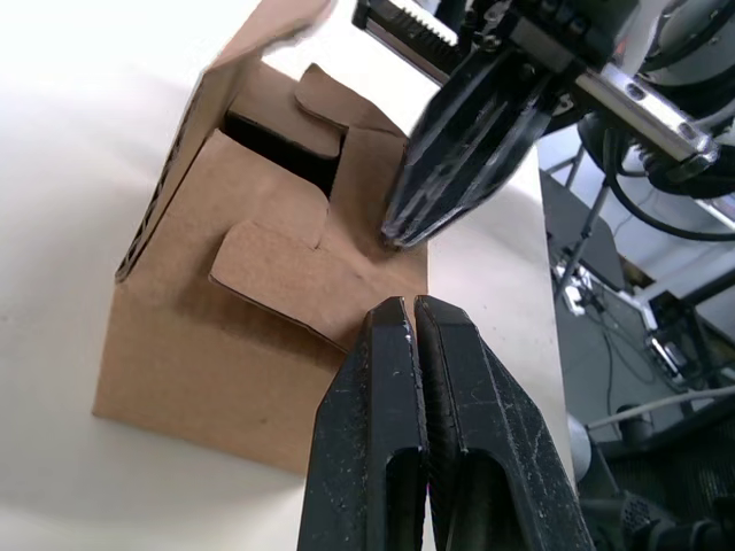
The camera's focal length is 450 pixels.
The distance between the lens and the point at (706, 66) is 0.215 m.
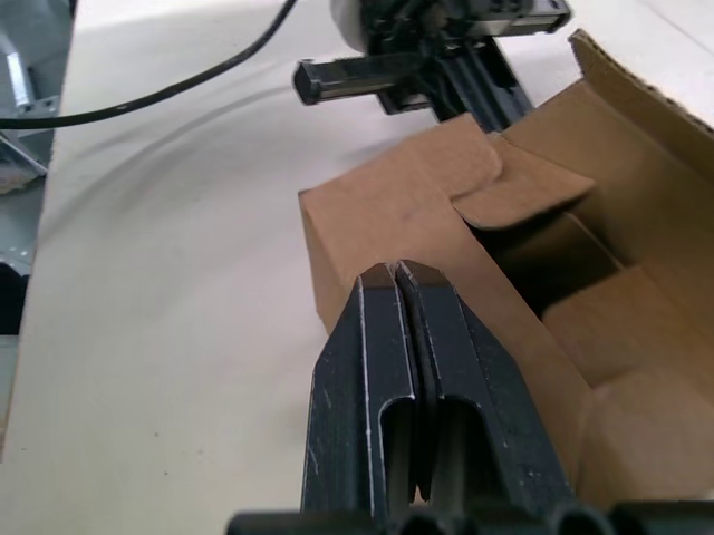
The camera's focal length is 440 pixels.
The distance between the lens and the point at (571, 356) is 0.091 m.
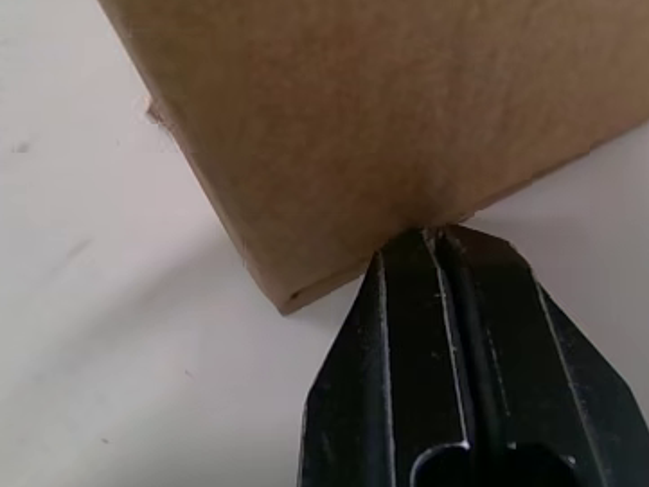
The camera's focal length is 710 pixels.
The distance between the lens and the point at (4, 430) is 0.099 m.
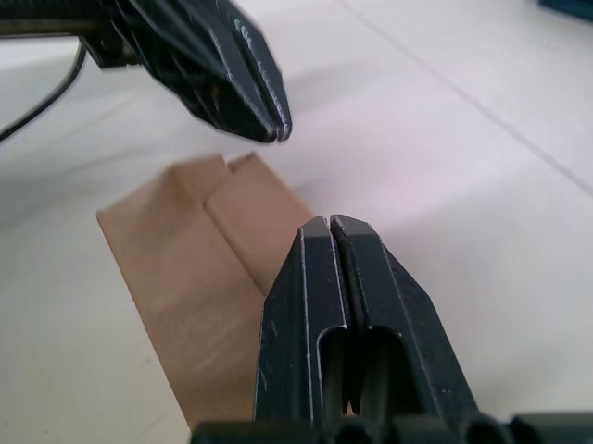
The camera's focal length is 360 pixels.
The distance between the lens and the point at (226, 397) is 0.089 m.
